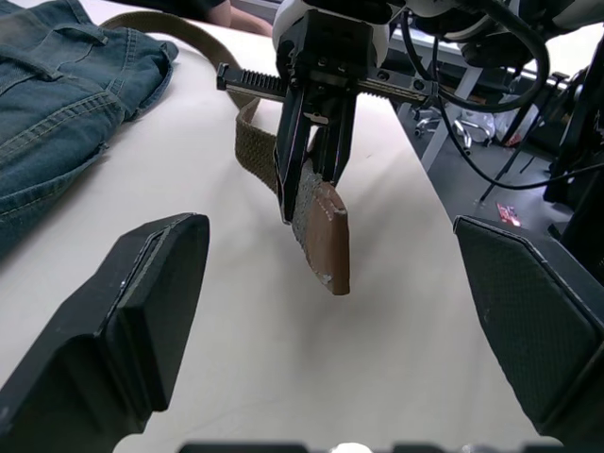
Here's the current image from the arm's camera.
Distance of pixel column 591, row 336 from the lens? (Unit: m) around 0.057 m
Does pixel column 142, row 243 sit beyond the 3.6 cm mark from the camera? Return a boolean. true
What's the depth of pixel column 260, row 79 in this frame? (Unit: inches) around 8.5 in
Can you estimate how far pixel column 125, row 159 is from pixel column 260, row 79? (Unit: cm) around 13.4 cm
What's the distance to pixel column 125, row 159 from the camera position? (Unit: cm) around 28.4 cm
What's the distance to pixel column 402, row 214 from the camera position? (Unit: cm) around 29.1 cm
